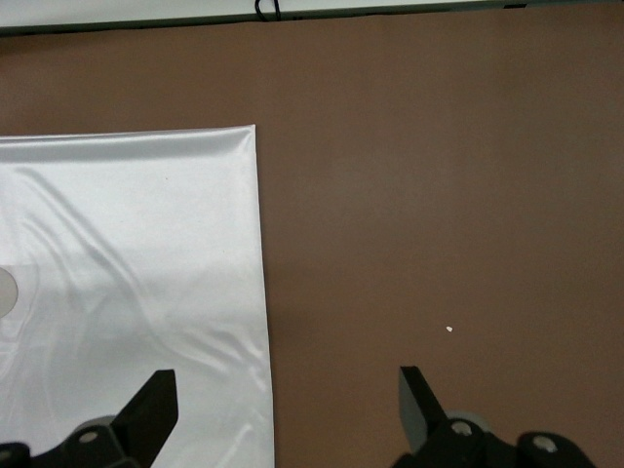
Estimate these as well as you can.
Query: Give me the range from the camera to the surface at (405, 233). Round it. Tell me briefly.
Result: Approximately 62 centimetres.
Query: How much distance separates the camera from the surface at (248, 125)? Round it. Answer in a sentence.
Result: The surface at (248, 125) sits about 61 centimetres away.
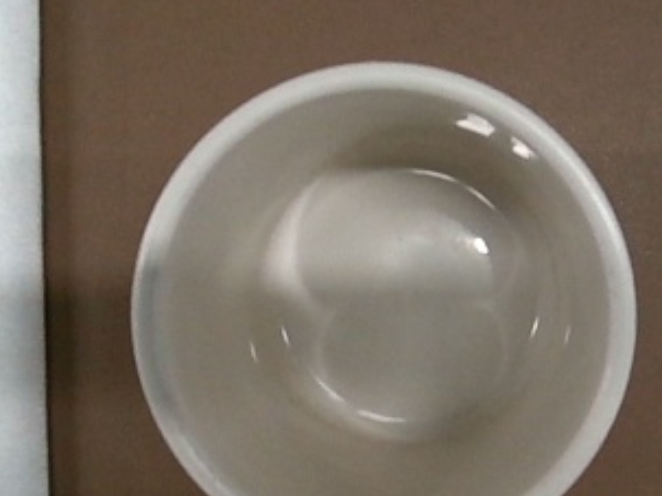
Query: Give me the range from the camera to the surface at (57, 368). Round it. Tell me briefly.
Result: Approximately 25 centimetres.
Query: How much distance separates the camera from the surface at (420, 320)? Round it. Answer in a sentence.
Result: The surface at (420, 320) sits about 24 centimetres away.
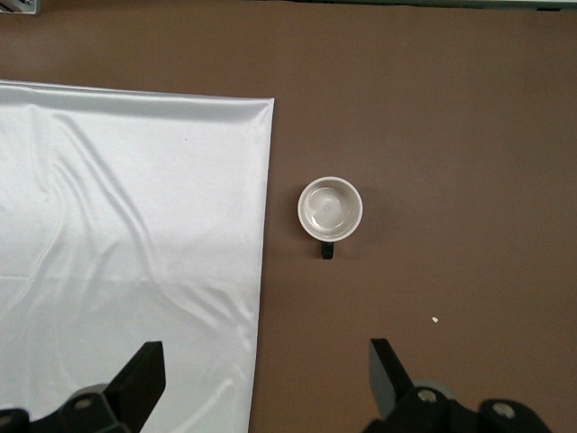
Query: Give me the range from the camera to the surface at (460, 337). Round it. Tell me briefly.
Result: Approximately 58 centimetres.
Query: How much distance separates the camera from the surface at (323, 205)? Round it. Answer in a sentence.
Result: The surface at (323, 205) sits about 59 centimetres away.
